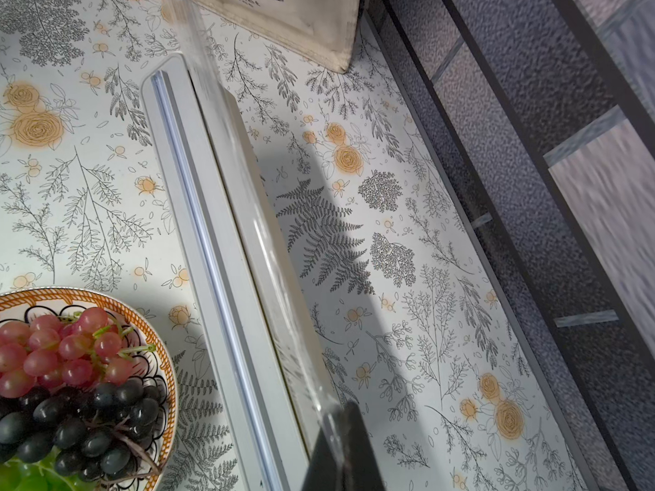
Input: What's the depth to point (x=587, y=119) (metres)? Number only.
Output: 0.301
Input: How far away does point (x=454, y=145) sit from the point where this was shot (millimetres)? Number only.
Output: 455
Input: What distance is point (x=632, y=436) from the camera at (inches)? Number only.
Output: 13.3
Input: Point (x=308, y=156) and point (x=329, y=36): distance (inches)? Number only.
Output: 6.6
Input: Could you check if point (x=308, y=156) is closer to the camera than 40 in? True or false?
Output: True.
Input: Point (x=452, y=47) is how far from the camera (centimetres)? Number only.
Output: 41.2
